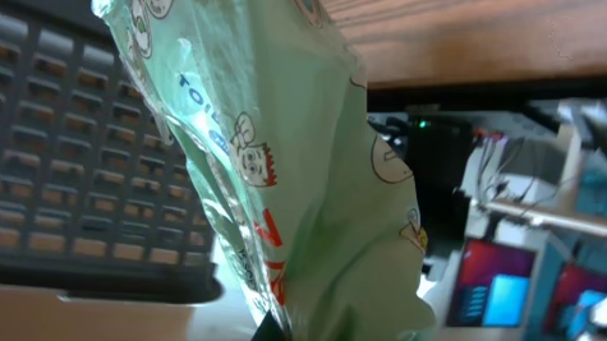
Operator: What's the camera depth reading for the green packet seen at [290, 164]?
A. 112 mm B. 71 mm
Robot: B.
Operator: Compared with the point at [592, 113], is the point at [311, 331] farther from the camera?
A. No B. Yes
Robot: A.
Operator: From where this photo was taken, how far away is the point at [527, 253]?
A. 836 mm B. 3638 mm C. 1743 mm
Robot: C.
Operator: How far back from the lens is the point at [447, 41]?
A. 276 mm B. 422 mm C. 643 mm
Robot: A.
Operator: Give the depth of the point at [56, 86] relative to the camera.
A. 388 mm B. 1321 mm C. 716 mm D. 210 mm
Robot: A.
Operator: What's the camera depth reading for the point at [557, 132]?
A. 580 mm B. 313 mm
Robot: B.
